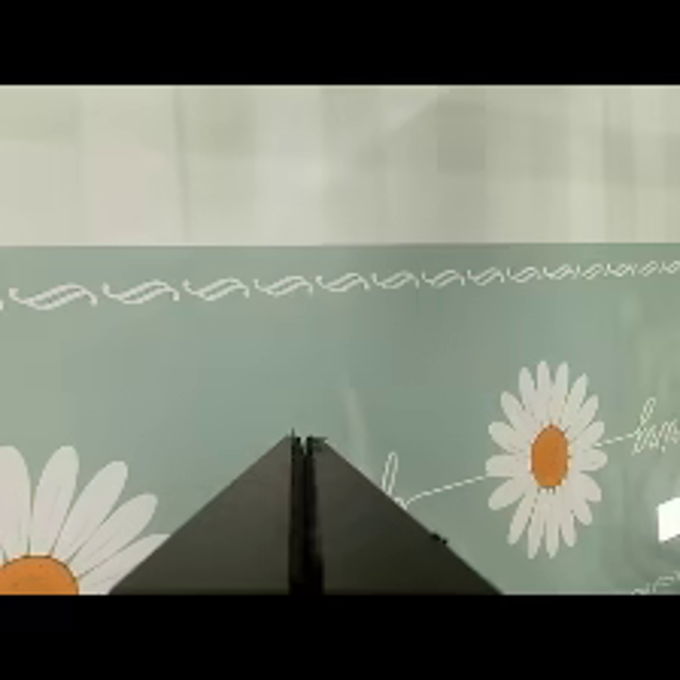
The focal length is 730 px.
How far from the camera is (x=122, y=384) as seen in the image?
28.9 cm

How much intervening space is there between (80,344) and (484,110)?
10.39 inches

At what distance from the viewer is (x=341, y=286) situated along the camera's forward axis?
0.354m

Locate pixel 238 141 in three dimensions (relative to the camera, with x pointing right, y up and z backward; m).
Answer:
(-0.034, 0.092, -0.319)

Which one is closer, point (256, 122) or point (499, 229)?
point (256, 122)

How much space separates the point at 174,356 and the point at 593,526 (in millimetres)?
317

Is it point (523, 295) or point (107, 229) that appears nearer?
point (107, 229)

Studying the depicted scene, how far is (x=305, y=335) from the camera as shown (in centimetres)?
34.1

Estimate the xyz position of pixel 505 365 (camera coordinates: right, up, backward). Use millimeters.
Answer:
(110, -8, -424)

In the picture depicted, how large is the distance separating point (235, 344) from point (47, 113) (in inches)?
4.63

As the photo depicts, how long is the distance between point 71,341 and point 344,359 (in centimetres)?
13.3

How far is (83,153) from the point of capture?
27.9 cm

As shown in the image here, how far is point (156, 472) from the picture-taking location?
29.7cm

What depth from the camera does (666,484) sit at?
1.729 feet

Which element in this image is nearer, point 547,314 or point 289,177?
point 289,177

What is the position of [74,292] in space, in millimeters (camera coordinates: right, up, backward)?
(-92, 22, -278)

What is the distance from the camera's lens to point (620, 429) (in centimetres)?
49.4

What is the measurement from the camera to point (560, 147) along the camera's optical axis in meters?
0.454

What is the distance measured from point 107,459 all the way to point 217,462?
0.159ft

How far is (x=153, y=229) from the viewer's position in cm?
29.6

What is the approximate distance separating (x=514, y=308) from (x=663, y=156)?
20.2 cm
